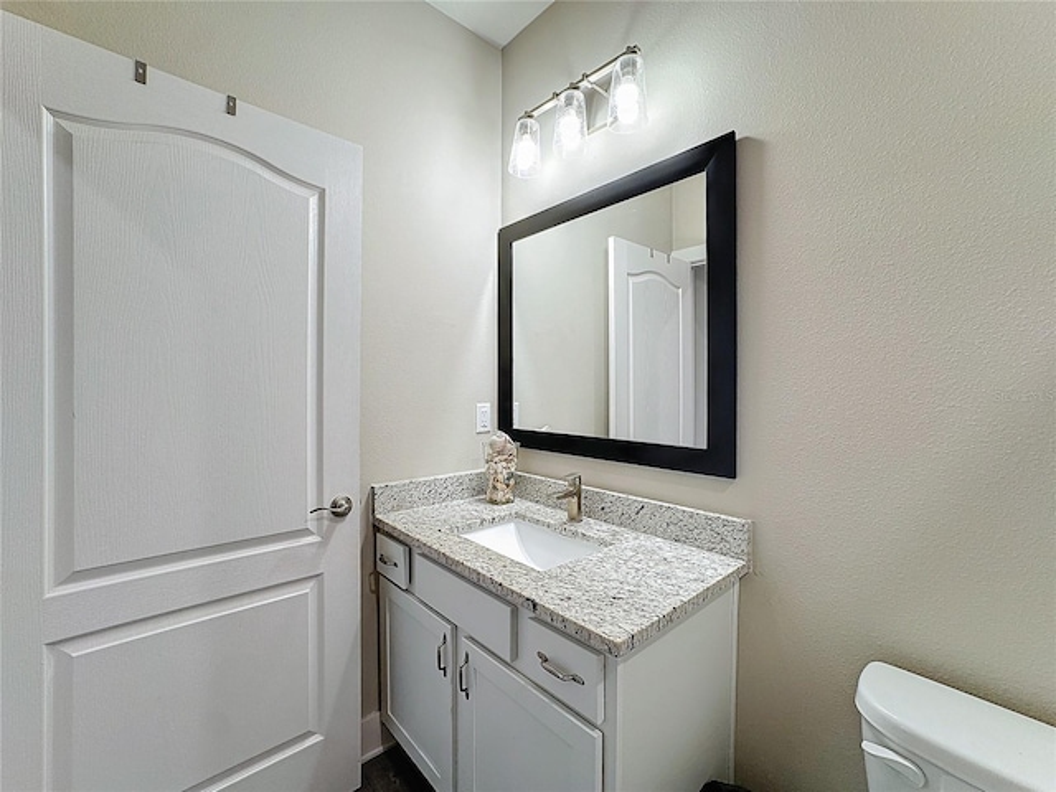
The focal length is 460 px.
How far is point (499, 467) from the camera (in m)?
1.74
